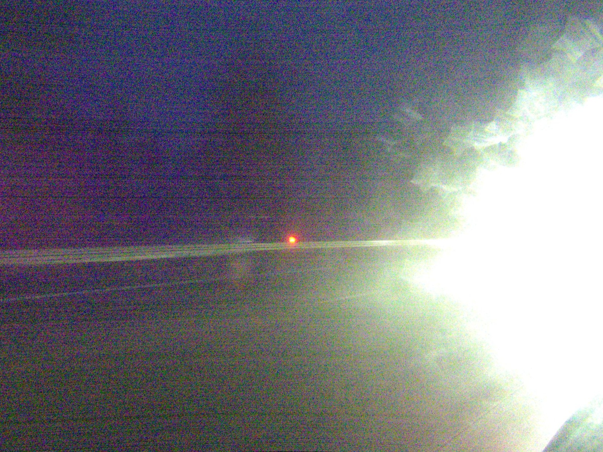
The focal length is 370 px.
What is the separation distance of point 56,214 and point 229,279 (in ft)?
114

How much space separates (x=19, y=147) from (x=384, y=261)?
48.3ft

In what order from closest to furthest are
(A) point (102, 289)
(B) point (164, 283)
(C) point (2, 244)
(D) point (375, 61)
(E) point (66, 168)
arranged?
1. (D) point (375, 61)
2. (A) point (102, 289)
3. (B) point (164, 283)
4. (C) point (2, 244)
5. (E) point (66, 168)

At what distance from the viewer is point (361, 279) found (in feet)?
32.7

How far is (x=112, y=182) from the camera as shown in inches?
1941

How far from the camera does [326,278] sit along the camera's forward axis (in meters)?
10.1

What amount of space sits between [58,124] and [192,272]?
8.08 meters

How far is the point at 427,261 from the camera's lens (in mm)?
15207

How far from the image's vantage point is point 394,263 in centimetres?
1415

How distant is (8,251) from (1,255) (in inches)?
6.4

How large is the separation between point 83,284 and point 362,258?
36.3ft

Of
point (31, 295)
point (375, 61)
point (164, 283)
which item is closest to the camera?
point (375, 61)

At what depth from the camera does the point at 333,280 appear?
9.82 metres

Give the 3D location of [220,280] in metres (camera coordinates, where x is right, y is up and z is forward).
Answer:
(-2.10, -1.37, 9.72)

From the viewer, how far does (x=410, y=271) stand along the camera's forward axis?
1197 centimetres

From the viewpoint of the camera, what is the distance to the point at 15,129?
14.7 m

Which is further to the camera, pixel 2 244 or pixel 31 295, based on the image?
pixel 2 244

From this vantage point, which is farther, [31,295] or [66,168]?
[66,168]

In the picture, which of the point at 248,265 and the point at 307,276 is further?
the point at 248,265

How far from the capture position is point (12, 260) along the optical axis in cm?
978

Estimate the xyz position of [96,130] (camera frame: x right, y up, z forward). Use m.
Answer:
(-8.56, 3.82, 15.32)

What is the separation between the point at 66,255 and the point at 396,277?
31.0ft

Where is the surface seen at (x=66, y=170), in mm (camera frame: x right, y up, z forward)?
(-23135, 5300, 36142)
